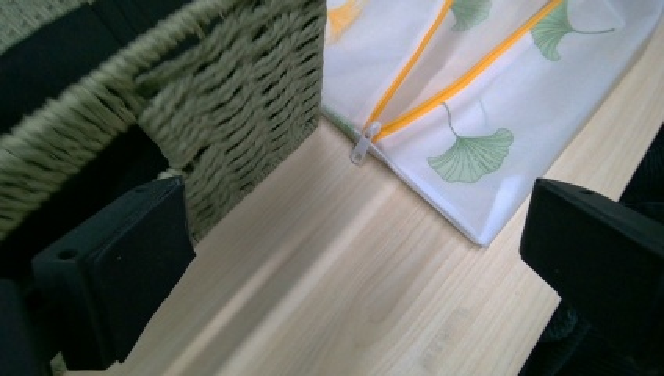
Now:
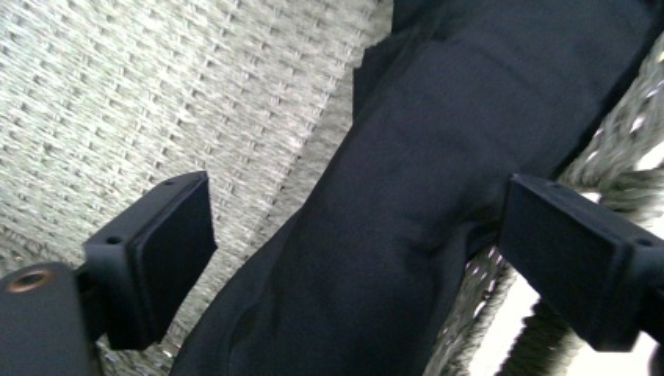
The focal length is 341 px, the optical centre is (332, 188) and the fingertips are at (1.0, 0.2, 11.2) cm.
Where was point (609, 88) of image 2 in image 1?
[210, 83]
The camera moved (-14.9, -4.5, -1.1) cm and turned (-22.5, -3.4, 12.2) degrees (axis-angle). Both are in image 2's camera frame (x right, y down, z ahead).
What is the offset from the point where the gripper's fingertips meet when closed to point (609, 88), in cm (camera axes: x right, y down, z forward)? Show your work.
In image 1: (210, 83)
Lens distortion: small
With the camera's turn undone = (210, 83) rotated by (22.5, 3.4, -12.2) degrees = (170, -52)
Parallax in x = 170 - 609 = -439 px
Pixels from centre = 170 - 332 = -162 px
Depth = (focal length × move right - pixels from centre × move ahead) / parallax = (341 × (-14.9) - (-162) × (-1.1)) / (-439) = (-5080.9 - 178.2) / (-439) = -5259.1 / (-439) = 12.0 cm
Right of the camera ≈ 9.9 cm
Down from the camera ≈ -3.6 cm
Offset = (right, down, depth) - fingertips = (9.9, -3.6, 12.0) - (1.0, 0.2, 11.2) = (8.9, -3.8, 0.8) cm
Would closing now pinch that exact spot? no
